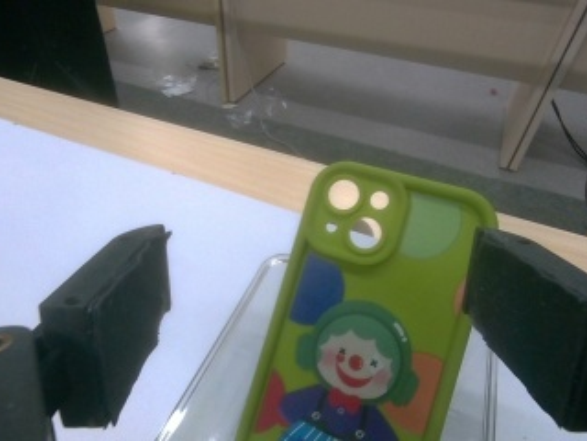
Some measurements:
| less depth (the case seen at (x=360, y=350) vs the spot at pixel (x=33, y=239)) | The case seen at (x=360, y=350) |
| more remote of the spot at pixel (x=134, y=125) and the spot at pixel (x=338, y=124) | The spot at pixel (x=338, y=124) |
| camera proximity the spot at pixel (x=420, y=401) vs the spot at pixel (x=175, y=22) | The spot at pixel (x=420, y=401) |
| the spot at pixel (x=474, y=423) z distance from camera | 8 in |
| the spot at pixel (x=316, y=405) camera range | 7 in |
